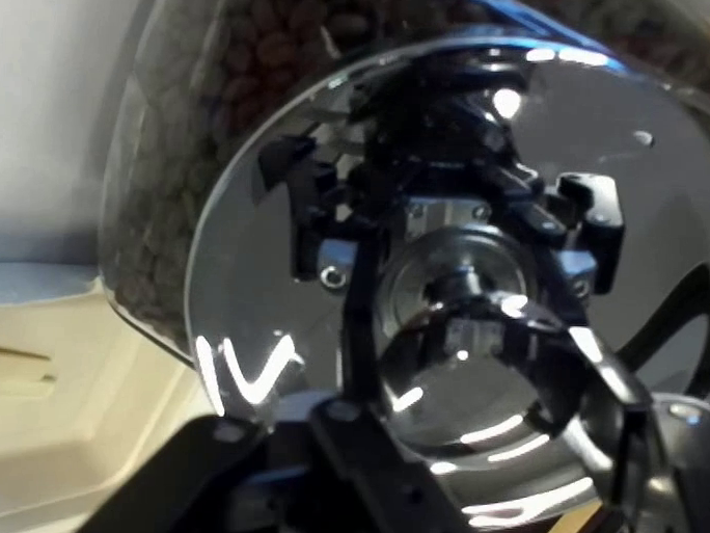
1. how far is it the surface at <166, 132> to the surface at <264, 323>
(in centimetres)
5.8 centimetres.
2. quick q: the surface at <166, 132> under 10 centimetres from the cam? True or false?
False.
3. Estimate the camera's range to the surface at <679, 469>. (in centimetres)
10.4 centimetres.
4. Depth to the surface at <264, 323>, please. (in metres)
0.192 metres.
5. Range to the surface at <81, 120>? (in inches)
10.0 inches.
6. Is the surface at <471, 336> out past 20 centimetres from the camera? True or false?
False.
